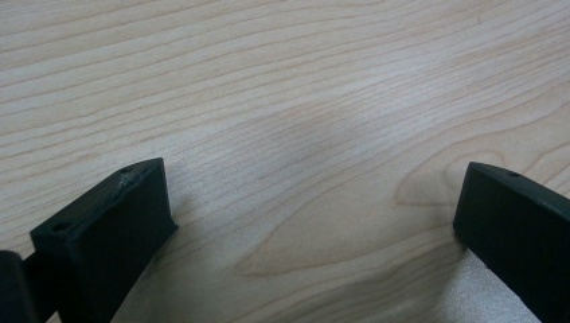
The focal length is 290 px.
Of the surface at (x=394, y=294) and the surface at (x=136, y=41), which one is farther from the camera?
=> The surface at (x=136, y=41).
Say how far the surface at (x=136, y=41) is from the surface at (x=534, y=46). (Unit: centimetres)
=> Approximately 17.8 cm.
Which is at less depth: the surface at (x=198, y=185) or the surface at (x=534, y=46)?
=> The surface at (x=198, y=185).
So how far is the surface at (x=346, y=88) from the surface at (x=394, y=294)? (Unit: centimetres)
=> Approximately 7.7 cm.
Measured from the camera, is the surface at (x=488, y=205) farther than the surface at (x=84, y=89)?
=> Nope.
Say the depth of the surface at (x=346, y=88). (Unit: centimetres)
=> Approximately 11.9 cm.
